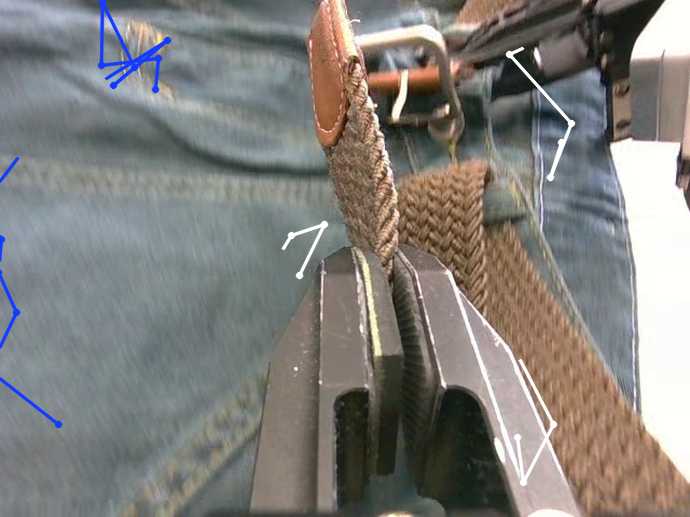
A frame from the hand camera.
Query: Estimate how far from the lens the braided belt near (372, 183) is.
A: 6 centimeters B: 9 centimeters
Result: B
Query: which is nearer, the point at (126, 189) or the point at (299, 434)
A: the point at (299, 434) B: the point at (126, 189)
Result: A
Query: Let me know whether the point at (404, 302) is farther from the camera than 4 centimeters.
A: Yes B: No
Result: A
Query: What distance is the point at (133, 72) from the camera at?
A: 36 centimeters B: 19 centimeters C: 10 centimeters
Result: B
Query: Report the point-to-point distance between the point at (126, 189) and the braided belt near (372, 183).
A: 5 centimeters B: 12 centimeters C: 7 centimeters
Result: B
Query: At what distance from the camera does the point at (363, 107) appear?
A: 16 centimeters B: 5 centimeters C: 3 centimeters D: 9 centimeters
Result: D
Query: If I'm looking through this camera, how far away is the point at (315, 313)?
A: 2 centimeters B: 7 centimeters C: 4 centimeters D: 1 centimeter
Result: B
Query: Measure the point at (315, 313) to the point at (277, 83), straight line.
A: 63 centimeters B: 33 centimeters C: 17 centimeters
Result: C
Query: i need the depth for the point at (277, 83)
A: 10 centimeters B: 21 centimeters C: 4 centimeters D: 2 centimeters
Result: B
